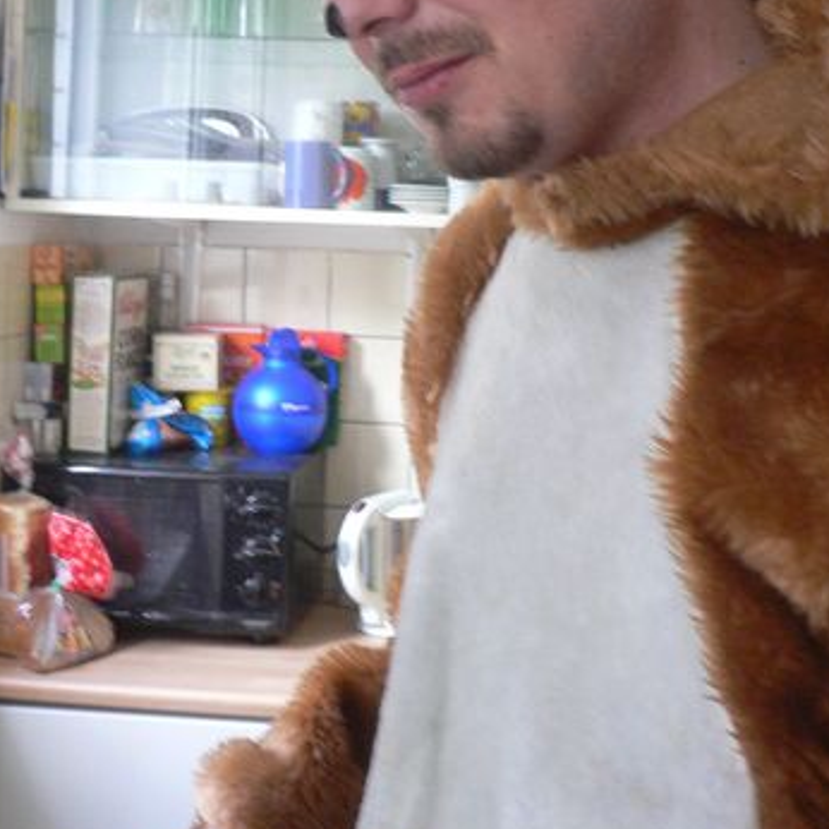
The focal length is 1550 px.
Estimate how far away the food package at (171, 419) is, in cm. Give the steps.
Edges: (125, 438), (214, 438)
Physical span ≈ 15.0 cm
Span in pixels = 214 - 125 = 89 px
Depth = focal length × physical span / span in pixels = 1550 × 15.0 / 89 = 261.2 cm
